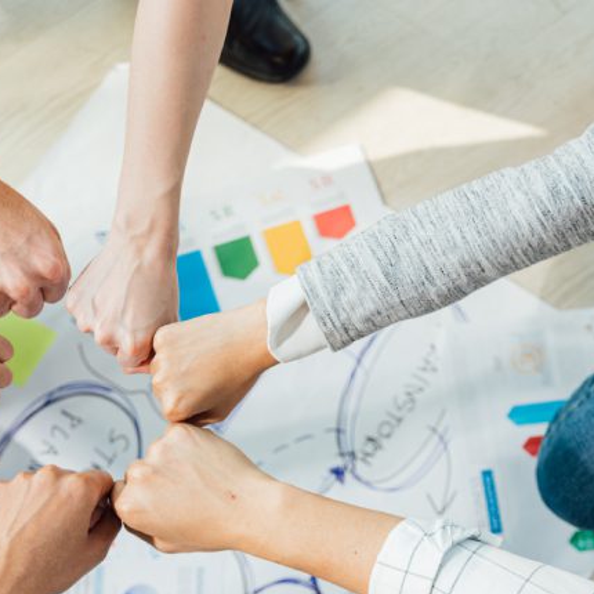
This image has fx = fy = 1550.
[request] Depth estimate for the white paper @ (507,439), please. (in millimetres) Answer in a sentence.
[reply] I'd estimate 1106 mm.
